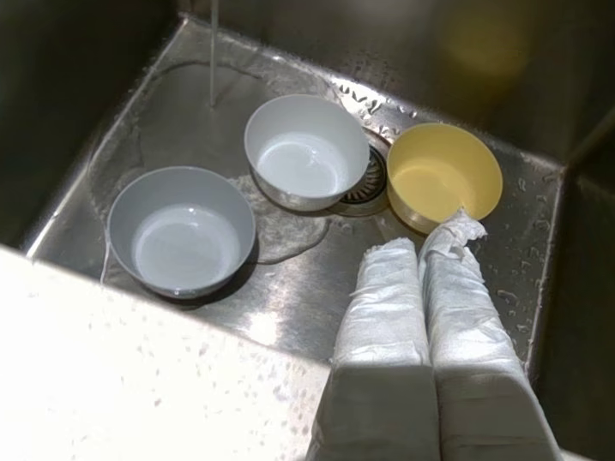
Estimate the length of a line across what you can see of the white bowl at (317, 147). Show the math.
True size: about 11.8 cm
Opposite edges: (251, 168), (363, 134)
Size in pixels = sqrt((363 - 251)^2 + (168 - 134)^2) = 117 px
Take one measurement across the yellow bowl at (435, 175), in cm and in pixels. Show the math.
True size: about 11.1 cm
Opposite edges: (390, 188), (495, 159)
Size in pixels = sqrt((495 - 390)^2 + (188 - 159)^2) = 109 px
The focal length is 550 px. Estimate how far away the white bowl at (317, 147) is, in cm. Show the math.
Distance from the camera = focal length * true size / size in pixels = 550 * 11.8 / 117 = 55.5 cm
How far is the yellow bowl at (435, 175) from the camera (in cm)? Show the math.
Distance from the camera = focal length * true size / size in pixels = 550 * 11.1 / 109 = 56.0 cm
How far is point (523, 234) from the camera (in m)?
0.591
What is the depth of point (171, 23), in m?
0.603
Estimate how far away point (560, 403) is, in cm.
46.8
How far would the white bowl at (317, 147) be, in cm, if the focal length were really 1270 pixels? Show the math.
Distance from the camera = focal length * true size / size in pixels = 1270 * 11.8 / 117 = 128.1 cm
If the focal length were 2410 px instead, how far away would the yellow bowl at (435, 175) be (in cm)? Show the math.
Distance from the camera = focal length * true size / size in pixels = 2410 * 11.1 / 109 = 245.4 cm
